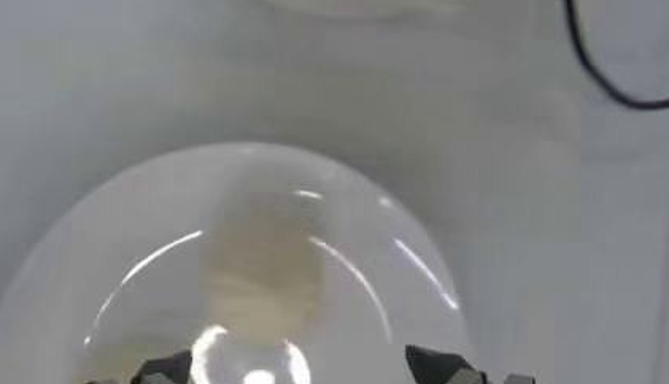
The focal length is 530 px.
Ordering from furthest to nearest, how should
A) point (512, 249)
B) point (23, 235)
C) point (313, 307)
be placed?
point (512, 249), point (313, 307), point (23, 235)

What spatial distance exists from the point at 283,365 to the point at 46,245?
0.159m

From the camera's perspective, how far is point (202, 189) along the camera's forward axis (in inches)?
12.05

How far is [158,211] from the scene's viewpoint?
299 mm

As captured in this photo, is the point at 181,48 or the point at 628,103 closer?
the point at 181,48

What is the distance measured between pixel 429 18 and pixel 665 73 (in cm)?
20.0

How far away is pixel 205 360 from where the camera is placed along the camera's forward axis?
1.010 feet

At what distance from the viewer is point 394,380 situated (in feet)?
1.143

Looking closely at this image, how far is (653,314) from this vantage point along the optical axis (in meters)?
0.428

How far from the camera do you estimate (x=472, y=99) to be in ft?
1.258

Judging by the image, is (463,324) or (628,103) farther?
(628,103)

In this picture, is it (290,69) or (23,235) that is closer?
(23,235)

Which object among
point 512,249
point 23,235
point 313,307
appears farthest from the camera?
point 512,249

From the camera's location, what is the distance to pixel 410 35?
369 millimetres

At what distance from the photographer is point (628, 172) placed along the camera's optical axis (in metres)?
0.424

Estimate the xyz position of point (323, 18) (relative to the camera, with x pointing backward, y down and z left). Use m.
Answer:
(-0.348, -0.111, 0.008)

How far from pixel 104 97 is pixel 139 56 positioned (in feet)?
0.105

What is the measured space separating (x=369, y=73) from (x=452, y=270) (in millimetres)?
144

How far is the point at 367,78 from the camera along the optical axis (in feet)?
1.171

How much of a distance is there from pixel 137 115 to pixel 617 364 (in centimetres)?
39.3

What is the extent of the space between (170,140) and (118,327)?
115 mm

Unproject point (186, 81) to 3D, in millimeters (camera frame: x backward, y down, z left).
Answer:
(-316, -66, 90)

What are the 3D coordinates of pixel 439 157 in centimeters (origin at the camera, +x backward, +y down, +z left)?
(-37.2, -2.3, -7.0)
